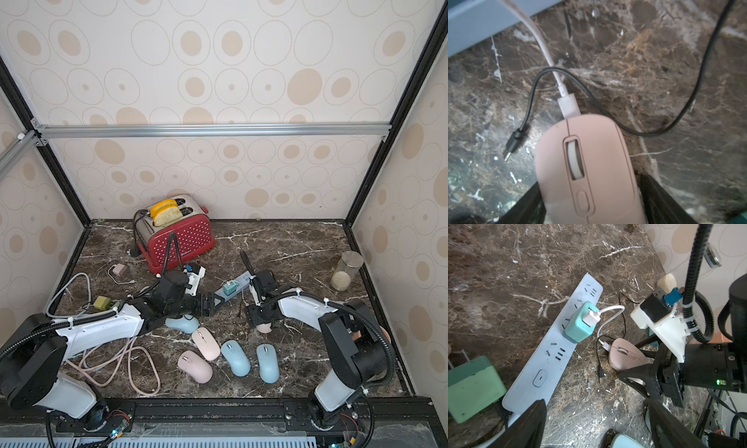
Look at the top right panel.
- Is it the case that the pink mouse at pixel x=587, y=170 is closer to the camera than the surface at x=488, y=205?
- Yep
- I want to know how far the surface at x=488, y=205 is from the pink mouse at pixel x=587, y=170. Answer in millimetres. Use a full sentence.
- Going straight from the surface at x=488, y=205 to the pink mouse at pixel x=587, y=170 covers 112 mm.
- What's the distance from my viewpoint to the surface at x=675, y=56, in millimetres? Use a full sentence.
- The surface at x=675, y=56 sits 84 mm from the camera.
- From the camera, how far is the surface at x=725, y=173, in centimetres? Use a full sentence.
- Looking through the camera, the surface at x=725, y=173 is about 9.4 cm away.
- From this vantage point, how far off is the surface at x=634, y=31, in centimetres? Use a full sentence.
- The surface at x=634, y=31 is at a depth of 8.2 cm.
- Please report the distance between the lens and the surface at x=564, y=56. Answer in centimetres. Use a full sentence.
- In camera coordinates, the surface at x=564, y=56 has a depth of 8.7 cm.
